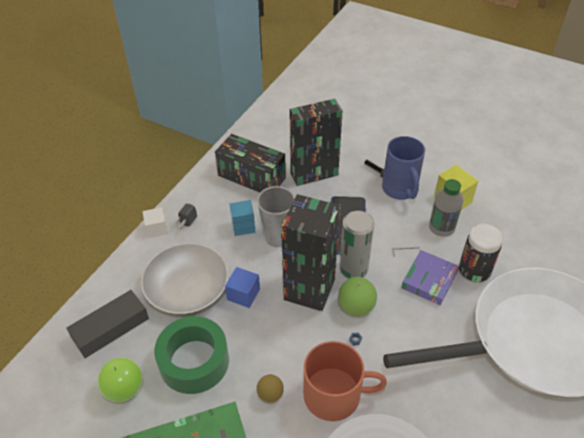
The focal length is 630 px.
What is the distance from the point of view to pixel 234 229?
1.195 m

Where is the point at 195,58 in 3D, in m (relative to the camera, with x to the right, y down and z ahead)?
(-0.349, -0.580, 2.290)

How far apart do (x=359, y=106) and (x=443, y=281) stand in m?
0.527

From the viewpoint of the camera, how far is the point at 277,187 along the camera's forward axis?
1151 mm

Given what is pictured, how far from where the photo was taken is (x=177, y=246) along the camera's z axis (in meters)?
1.160

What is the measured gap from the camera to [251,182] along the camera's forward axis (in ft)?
4.184

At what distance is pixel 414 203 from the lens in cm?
126.3

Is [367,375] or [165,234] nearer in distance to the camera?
[367,375]

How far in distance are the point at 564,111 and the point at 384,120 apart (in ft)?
1.363

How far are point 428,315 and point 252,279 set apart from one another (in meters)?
0.310

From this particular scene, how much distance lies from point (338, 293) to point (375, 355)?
136mm

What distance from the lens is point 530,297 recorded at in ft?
3.639

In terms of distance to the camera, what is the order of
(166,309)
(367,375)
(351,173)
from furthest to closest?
(351,173)
(166,309)
(367,375)

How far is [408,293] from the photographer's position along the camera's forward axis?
3.679 feet

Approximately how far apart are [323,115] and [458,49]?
618mm

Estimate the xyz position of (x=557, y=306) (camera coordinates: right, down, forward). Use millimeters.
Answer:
(460, 151, 1096)

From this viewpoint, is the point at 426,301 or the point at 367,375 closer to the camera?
the point at 367,375

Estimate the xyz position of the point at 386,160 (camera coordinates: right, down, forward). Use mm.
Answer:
(184, -115, 1231)

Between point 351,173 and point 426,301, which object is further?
point 351,173

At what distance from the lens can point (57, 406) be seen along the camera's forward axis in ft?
3.238

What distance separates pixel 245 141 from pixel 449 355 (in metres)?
0.586

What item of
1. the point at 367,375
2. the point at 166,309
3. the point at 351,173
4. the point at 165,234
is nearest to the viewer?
the point at 367,375

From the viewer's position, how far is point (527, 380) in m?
1.005
